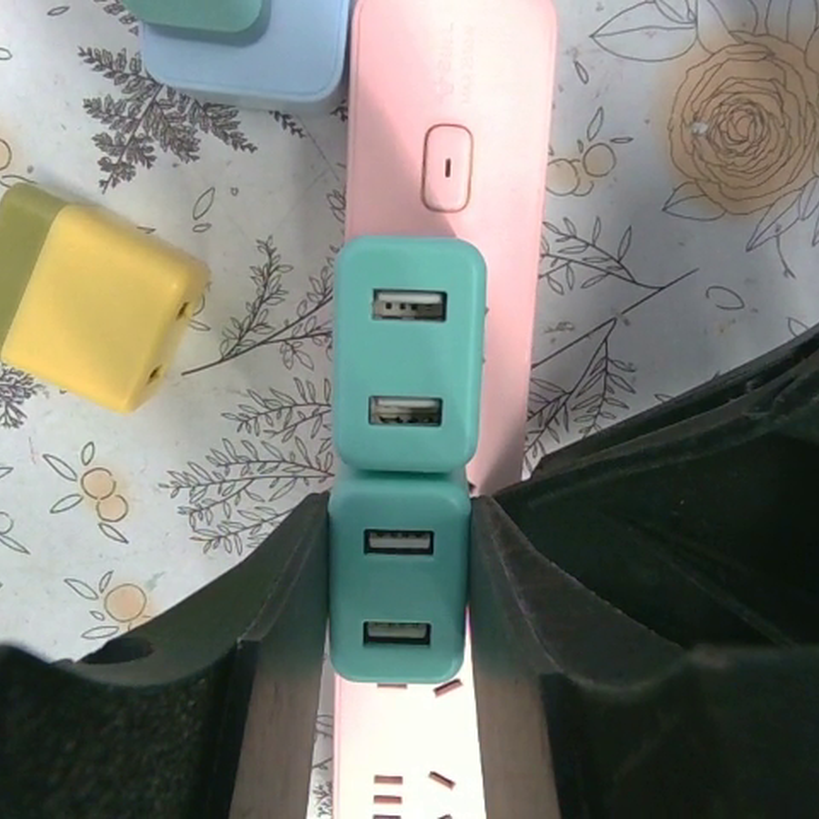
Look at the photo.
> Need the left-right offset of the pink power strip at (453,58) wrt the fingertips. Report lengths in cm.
1.0 cm to the right
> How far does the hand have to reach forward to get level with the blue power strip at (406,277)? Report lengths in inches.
0.5 in
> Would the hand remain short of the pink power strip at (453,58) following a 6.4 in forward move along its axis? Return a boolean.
False
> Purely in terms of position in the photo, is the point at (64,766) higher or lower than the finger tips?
Lower
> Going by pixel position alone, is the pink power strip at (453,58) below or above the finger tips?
Above
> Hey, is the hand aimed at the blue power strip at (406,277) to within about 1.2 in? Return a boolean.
False
